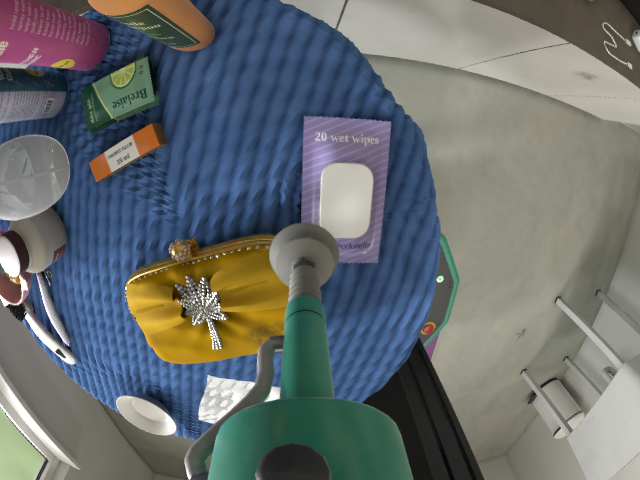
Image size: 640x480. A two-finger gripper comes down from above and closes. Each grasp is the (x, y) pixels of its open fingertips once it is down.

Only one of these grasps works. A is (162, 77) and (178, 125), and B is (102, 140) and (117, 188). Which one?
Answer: B

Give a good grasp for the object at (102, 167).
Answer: [[122, 131], [137, 172]]

